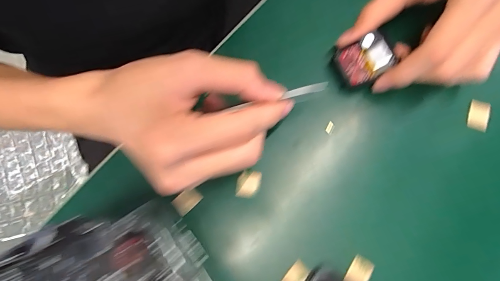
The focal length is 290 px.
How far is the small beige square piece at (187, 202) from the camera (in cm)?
23.6
